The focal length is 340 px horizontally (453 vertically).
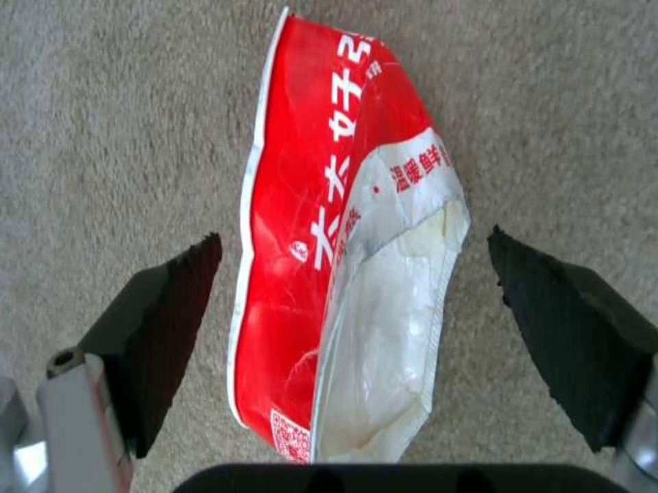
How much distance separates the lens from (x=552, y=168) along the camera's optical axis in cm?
13.5

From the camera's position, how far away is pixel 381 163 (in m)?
0.11

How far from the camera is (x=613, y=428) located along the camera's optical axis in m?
0.07

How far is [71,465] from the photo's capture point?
5.6 centimetres

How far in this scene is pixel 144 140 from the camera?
0.686 ft

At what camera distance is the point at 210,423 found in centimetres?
22.0

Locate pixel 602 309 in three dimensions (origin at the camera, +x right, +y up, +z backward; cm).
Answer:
(6.4, -1.1, -7.8)

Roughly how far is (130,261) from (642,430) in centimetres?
25.7

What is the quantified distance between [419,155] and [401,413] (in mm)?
84

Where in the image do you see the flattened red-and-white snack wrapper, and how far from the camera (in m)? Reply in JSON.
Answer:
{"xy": [343, 273], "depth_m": 0.098}

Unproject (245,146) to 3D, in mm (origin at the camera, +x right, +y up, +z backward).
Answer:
(-46, 42, -183)

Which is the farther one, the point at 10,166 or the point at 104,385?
the point at 10,166

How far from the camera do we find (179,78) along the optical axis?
193 mm

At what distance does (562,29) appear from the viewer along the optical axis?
0.13 metres

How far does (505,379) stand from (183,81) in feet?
0.67

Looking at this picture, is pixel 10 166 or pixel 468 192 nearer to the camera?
pixel 468 192

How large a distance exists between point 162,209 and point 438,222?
6.64 inches

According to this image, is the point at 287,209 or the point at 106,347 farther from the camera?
the point at 287,209
